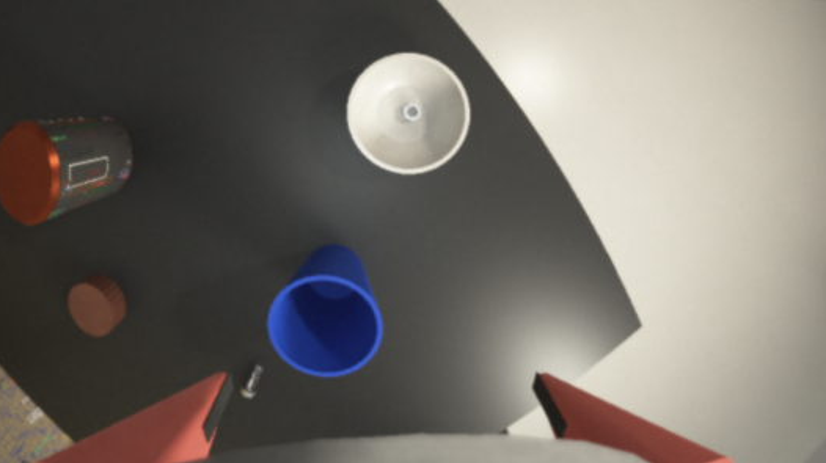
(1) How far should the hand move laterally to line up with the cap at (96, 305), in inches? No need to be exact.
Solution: Something like 10 inches left.
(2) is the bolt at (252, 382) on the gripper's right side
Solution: No
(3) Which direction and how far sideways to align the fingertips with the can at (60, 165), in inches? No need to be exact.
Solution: About 8 inches left, I think.
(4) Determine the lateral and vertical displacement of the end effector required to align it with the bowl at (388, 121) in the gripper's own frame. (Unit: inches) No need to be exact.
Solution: It needs 0 inches right and 2 inches up.
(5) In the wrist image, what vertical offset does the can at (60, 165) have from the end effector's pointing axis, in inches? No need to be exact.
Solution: That's 2 inches up, gripper frame.
